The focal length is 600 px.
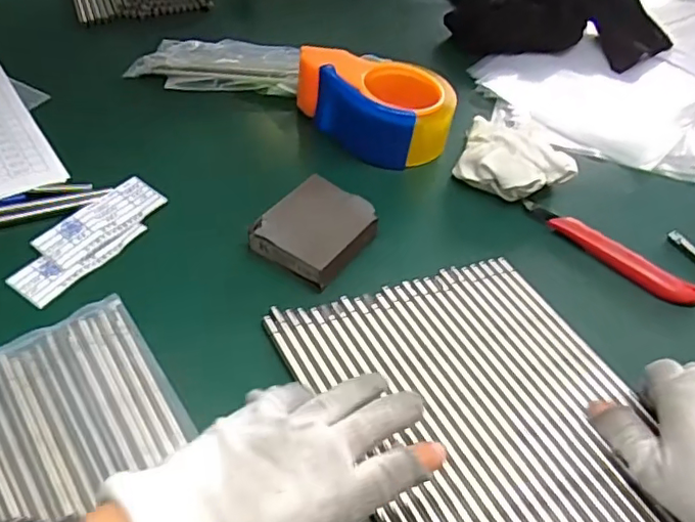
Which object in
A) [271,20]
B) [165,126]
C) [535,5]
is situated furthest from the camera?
[271,20]

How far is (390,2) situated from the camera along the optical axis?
80.9 centimetres

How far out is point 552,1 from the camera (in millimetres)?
649

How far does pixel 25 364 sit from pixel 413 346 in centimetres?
25.0

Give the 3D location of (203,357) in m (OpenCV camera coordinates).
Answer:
(-0.094, 0.063, 0.391)

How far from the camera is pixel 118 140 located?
1.757ft

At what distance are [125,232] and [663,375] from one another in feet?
1.265

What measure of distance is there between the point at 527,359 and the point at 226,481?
0.235 metres

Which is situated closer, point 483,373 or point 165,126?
point 483,373

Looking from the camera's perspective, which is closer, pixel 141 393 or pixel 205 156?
pixel 141 393

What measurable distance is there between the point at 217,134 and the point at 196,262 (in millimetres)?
158

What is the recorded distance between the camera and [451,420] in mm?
376

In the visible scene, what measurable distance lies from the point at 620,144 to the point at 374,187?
252 mm

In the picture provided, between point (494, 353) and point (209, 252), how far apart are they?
22.1 centimetres

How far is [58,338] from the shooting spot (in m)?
0.391

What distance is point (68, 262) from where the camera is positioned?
1.444 ft

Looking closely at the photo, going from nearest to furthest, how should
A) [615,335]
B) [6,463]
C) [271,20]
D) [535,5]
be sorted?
[6,463]
[615,335]
[535,5]
[271,20]

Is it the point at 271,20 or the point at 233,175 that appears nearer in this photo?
the point at 233,175

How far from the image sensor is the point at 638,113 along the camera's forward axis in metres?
0.623

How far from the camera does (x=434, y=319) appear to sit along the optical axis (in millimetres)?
424

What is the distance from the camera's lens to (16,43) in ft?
2.040

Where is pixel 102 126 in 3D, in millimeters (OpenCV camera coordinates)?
(-223, -123, 546)

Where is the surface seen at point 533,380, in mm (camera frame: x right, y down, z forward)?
(123, 79, 395)
